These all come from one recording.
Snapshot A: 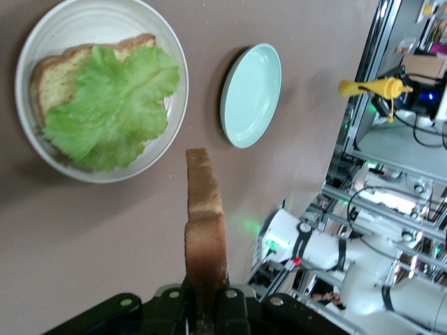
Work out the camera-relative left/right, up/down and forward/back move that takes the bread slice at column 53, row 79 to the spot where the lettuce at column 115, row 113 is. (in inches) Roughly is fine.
Right 1 in, then down 1 in, then forward 2 in

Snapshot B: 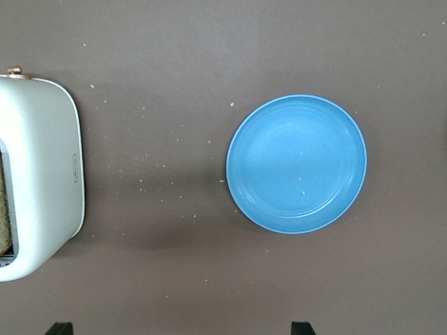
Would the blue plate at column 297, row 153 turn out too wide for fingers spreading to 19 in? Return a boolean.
False

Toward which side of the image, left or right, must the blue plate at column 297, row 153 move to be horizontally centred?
Left

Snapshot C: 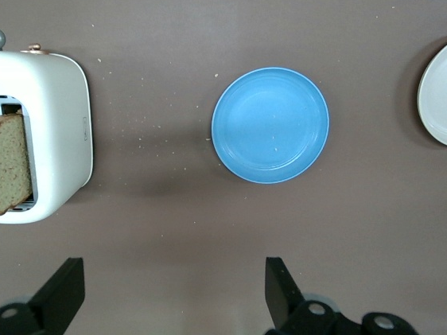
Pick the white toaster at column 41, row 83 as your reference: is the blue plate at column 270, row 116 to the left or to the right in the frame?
Right

